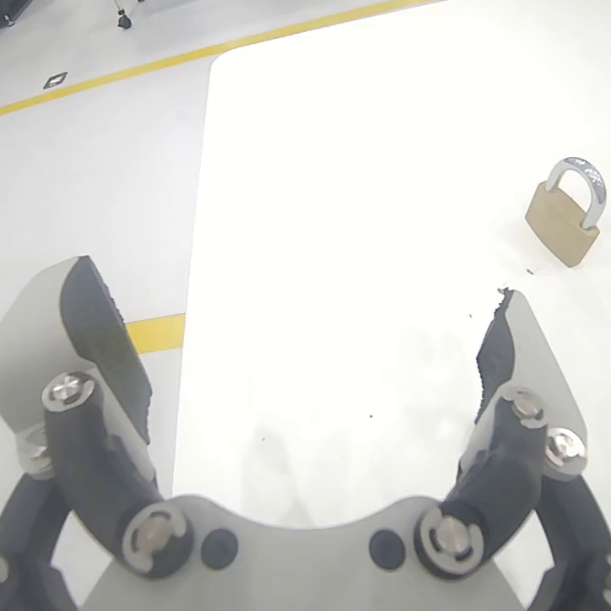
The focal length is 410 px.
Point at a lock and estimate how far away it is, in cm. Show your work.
Location: (566, 221)
Opposite edges: (537, 187), (598, 228)
Apparent span = sqrt((598 - 537)**2 + (228 - 187)**2) = 73 px
Actual span ~ 4.3 cm
Depth = focal length * actual span / apparent span = 410 * 4.3 / 73 = 24.2 cm
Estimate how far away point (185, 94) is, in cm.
181.3
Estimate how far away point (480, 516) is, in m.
0.064
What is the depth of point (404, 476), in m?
0.206
